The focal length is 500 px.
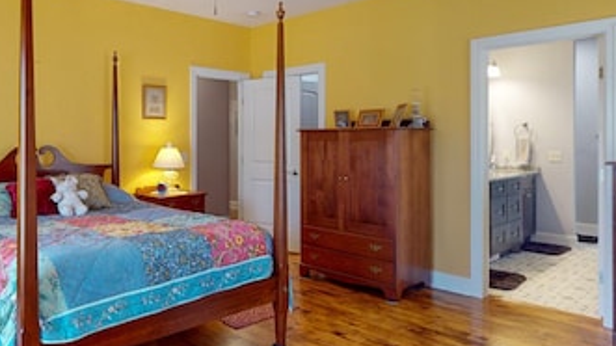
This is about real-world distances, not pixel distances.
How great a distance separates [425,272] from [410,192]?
780mm

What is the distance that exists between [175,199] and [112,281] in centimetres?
238

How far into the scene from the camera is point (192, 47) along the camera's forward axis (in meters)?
5.28

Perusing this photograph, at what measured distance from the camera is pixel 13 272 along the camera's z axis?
2.05 m

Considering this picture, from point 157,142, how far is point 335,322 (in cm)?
254

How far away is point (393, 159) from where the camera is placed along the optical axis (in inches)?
170

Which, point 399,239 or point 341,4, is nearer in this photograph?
point 399,239

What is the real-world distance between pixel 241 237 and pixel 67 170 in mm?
2067

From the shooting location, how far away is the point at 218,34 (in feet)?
18.2

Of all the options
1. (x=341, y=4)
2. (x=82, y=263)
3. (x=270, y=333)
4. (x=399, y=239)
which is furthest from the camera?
(x=341, y=4)

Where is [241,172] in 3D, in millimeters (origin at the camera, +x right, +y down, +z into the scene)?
(-840, -17, 5981)

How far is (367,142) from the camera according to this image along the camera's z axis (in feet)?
14.6

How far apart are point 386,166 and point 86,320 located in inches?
110

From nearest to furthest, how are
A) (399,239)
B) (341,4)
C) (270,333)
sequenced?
(270,333) < (399,239) < (341,4)

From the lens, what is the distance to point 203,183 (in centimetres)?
675

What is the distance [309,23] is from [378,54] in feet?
3.10

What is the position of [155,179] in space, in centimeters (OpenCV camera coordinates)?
(-161, 7, 500)

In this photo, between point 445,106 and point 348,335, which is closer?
point 348,335

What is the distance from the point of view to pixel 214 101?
700cm

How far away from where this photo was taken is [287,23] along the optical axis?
5.64m

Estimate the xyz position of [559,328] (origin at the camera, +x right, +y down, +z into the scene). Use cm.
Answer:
(164, 104, 395)

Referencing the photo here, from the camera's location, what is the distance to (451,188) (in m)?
4.71

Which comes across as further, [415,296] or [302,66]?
[302,66]
